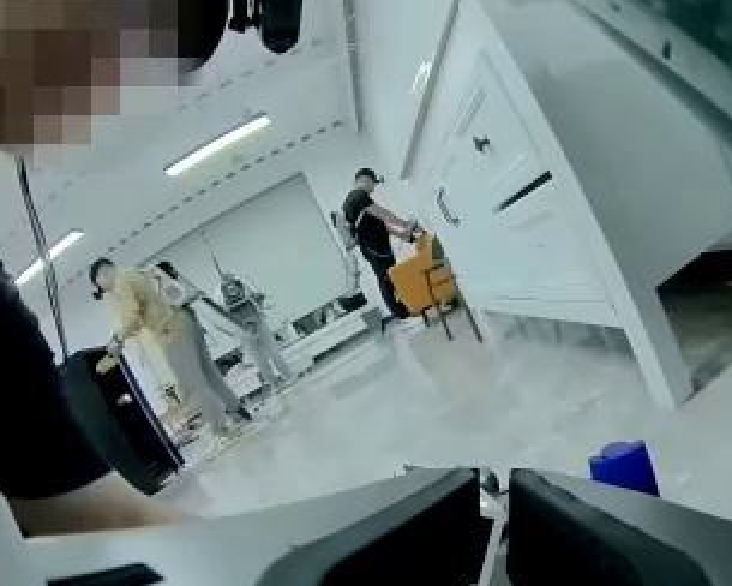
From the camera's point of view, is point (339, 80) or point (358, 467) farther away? Point (339, 80), I'd say.
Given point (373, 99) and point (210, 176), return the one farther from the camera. Point (210, 176), by depth.
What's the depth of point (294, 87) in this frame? The depth is 3.93 m.
